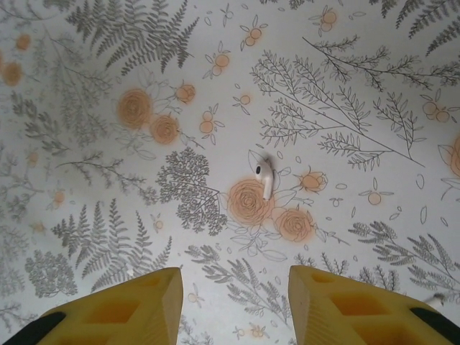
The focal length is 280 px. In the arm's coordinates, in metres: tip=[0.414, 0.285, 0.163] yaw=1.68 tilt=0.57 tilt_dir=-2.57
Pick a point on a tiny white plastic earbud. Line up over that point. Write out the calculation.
Tiny white plastic earbud: pixel (266, 177)
Spot straight below the gripper: (282, 225)
Error right in the image ≈ -0.012 m
Error up in the image ≈ 0.040 m
Image right, in the arm's axes = (cos(yaw), sin(yaw)) = (cos(1.68), sin(1.68)) = (-0.109, 0.994)
Image up, in the arm's axes = (-sin(yaw), cos(yaw)) = (-0.994, -0.109)
Move = error right × image right + error up × image up = -0.012 × (-0.109, 0.994) + 0.040 × (-0.994, -0.109) = (-0.038, -0.016) m
New position = tip + move = (0.414, 0.285) + (-0.038, -0.016) = (0.376, 0.269) m
Distance to move = √((-0.038)² + (-0.016)²) = 0.041 m
Lined up already (within 0.02 m)? 0.041 ≥ 0.02, so no
